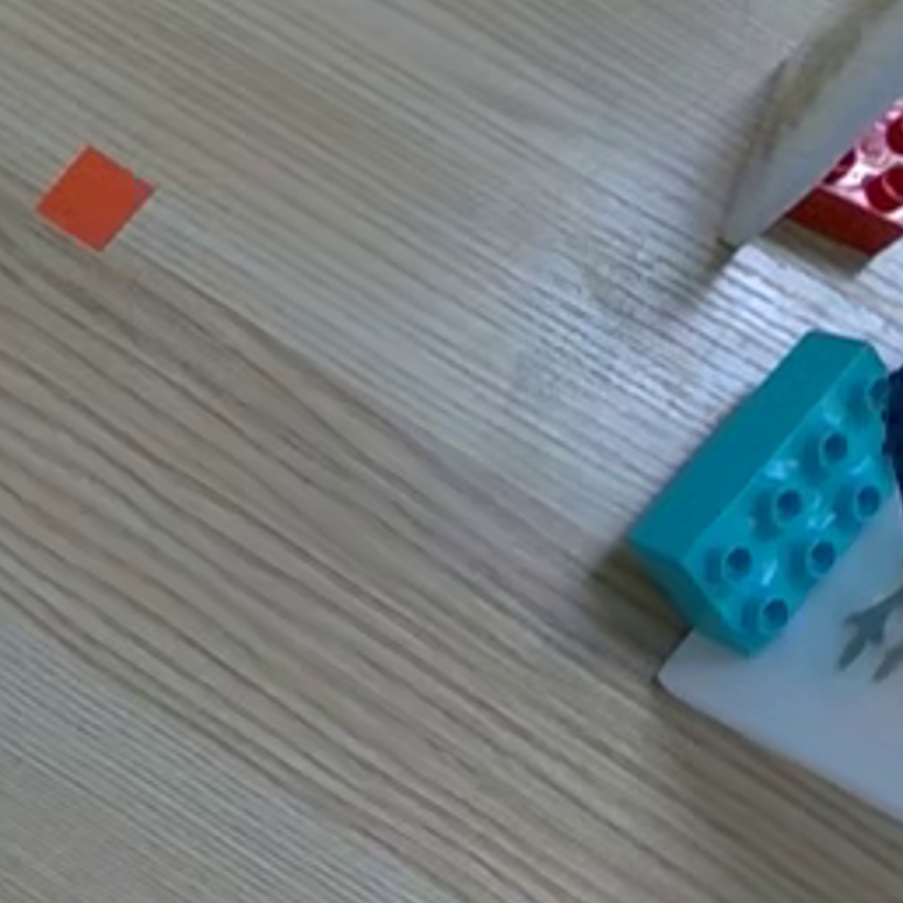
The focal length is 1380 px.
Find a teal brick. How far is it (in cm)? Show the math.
Pixel: (754, 523)
Edges: (680, 611), (881, 369)
Span in pixels = sqrt((881 - 680)^2 + (611 - 369)^2) = 315 px
Actual span ≈ 6.7 cm
Distance = focal length * actual span / span in pixels = 1380 * 6.7 / 315 = 29.4 cm
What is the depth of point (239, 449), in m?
0.309
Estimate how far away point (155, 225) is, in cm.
32.1
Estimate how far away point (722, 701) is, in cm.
28.9
